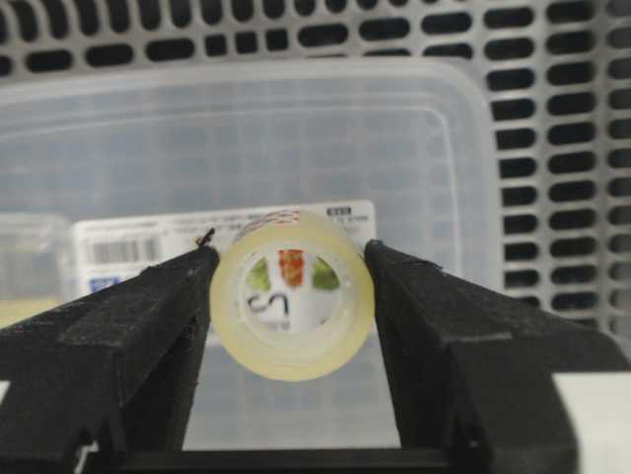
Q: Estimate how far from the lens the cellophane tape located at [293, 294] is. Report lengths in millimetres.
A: about 240 millimetres
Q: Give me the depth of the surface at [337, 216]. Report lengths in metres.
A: about 0.236 metres
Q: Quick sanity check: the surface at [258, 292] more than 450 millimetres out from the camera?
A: nope
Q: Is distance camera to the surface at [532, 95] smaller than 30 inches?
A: yep
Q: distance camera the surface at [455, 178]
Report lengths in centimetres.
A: about 23.4 centimetres
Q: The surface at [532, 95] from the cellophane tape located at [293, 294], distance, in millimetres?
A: about 160 millimetres
